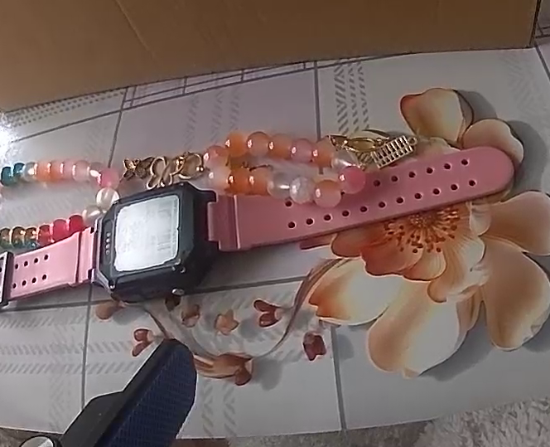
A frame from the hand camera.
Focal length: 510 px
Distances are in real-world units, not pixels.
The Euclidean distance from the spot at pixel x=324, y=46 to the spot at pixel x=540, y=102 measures 8.5 centimetres.
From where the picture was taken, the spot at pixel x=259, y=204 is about 16.0 centimetres away.
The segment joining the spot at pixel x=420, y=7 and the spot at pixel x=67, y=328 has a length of 17.0 centimetres.
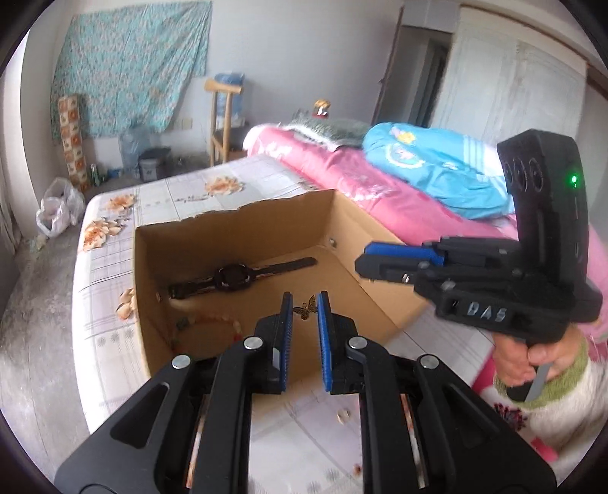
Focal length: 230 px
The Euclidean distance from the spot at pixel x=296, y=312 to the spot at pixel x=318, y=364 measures 7.7 centimetres.
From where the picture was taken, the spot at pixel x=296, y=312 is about 30.3 centimetres away.
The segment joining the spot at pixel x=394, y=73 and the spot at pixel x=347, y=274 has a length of 324.4 centimetres.
